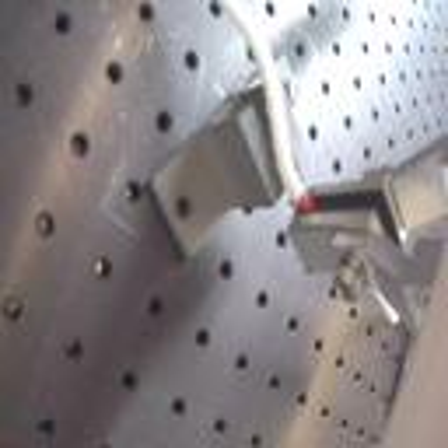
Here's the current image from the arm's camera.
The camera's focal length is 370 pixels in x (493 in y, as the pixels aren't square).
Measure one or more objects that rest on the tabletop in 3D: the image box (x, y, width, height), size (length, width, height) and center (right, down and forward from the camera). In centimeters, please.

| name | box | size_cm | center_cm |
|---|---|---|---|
| gray metal bracket | [150, 88, 130, 168] | [4.9, 2.9, 2.9] | [0.1, -1.5, 14.2] |

